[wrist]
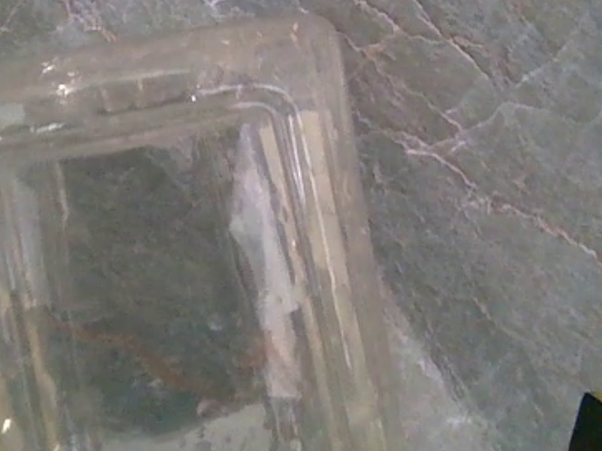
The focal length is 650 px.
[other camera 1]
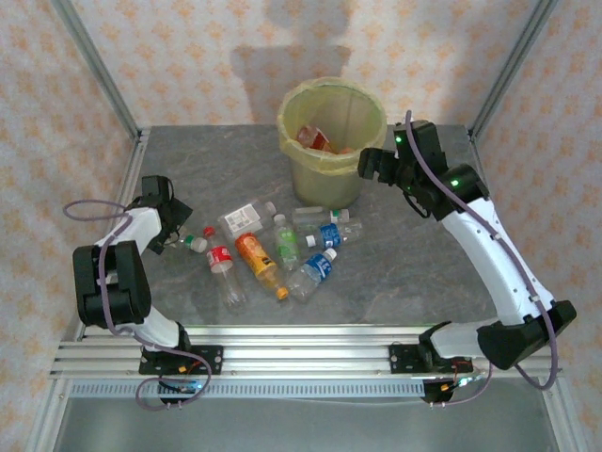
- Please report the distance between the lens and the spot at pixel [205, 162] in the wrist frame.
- Approx. 13.1 cm
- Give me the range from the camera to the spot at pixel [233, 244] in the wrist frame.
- Approx. 13.5 cm
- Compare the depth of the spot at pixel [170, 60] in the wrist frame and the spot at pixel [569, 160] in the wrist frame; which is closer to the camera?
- The spot at pixel [170, 60] in the wrist frame
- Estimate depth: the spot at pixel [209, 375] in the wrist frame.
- Approx. 13.7 cm
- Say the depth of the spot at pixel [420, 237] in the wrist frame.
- Approx. 14.7 cm
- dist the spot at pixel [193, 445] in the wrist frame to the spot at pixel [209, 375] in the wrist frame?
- Approx. 1.5 cm
